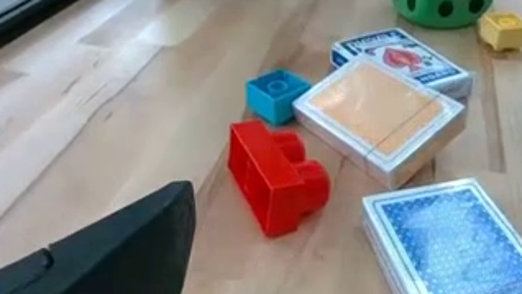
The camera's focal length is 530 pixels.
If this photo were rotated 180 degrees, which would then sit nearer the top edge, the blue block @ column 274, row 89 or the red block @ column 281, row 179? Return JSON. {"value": "the red block"}
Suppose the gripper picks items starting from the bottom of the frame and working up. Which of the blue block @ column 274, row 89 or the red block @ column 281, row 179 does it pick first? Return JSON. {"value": "the red block"}
